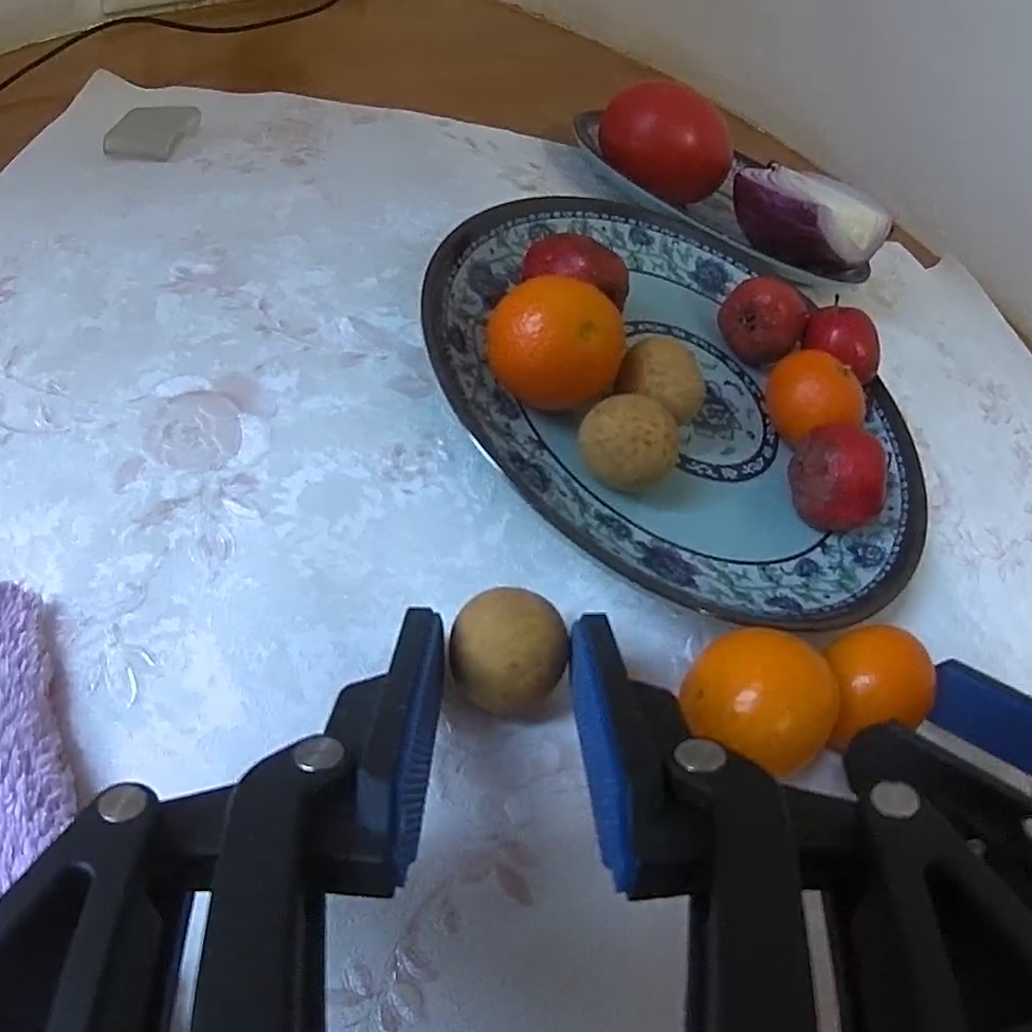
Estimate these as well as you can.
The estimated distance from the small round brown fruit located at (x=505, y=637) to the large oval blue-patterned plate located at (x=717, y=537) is 0.08 m.
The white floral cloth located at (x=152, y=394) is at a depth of 0.15 m.
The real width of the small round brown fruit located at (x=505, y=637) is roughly 0.02 m.
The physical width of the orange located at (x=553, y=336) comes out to 0.03 m.
